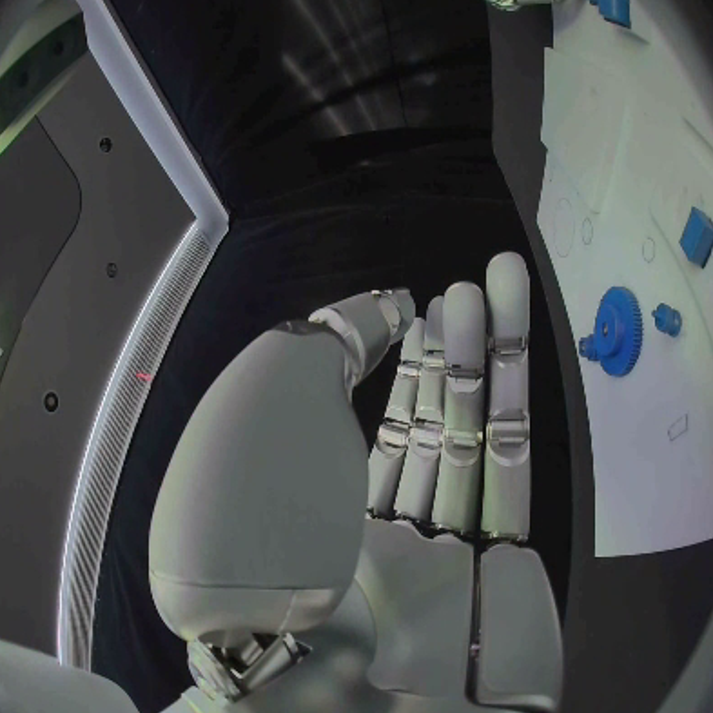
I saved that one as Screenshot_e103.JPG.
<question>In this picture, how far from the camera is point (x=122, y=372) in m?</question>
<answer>Roughly 1.16m.</answer>
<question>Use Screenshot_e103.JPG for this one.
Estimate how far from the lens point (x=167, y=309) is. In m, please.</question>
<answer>Roughly 1.43m.</answer>
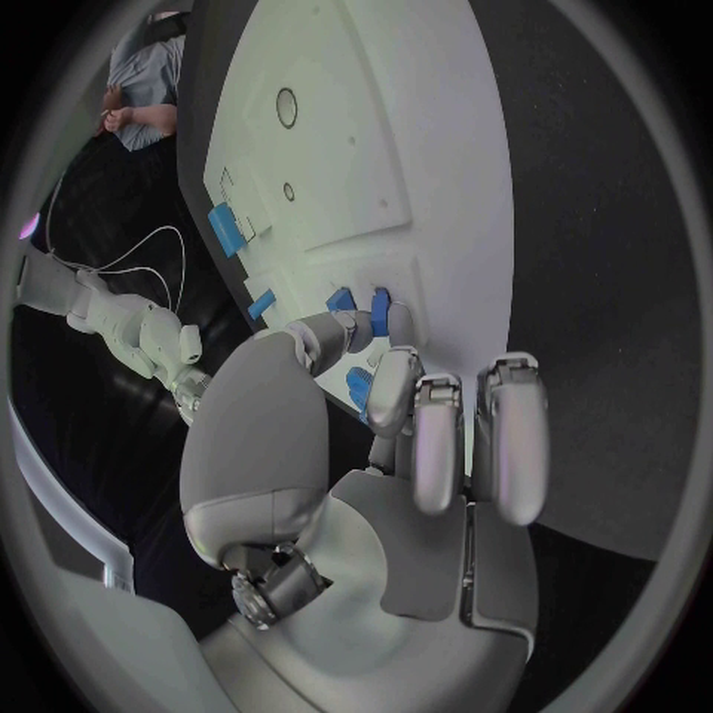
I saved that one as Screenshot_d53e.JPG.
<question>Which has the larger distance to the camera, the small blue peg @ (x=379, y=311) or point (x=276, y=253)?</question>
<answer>Point (x=276, y=253).</answer>
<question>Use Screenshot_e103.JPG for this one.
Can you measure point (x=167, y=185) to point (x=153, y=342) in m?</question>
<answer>Roughly 1.03m.</answer>
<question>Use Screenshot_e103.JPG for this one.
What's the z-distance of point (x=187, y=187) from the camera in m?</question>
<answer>Roughly 1.58m.</answer>
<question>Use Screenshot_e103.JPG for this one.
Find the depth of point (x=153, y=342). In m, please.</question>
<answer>Roughly 1.34m.</answer>
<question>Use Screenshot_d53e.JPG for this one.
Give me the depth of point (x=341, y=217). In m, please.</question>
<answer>Roughly 0.11m.</answer>
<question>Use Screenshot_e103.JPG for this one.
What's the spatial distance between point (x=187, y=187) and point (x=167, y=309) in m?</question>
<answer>Roughly 0.87m.</answer>
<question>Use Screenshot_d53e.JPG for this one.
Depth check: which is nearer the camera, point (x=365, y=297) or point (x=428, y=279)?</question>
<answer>Point (x=428, y=279).</answer>
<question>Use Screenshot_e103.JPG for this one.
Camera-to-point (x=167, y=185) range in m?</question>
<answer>Roughly 1.44m.</answer>
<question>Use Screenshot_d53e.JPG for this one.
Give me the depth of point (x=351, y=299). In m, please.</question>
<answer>Roughly 0.15m.</answer>
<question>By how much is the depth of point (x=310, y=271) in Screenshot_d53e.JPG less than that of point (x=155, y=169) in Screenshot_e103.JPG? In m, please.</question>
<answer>1.16m.</answer>
